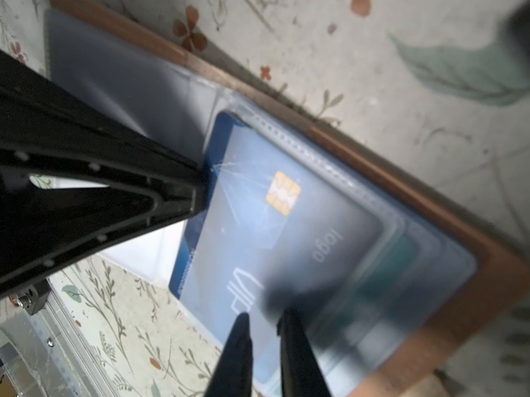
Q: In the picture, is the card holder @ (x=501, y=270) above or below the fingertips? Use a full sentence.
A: The card holder @ (x=501, y=270) appears above the fingertips in the picture.
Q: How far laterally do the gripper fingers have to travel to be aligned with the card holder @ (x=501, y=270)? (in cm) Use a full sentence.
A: In the left-right direction, the card holder @ (x=501, y=270) is displaced from the claw by 5.1cm to the right.
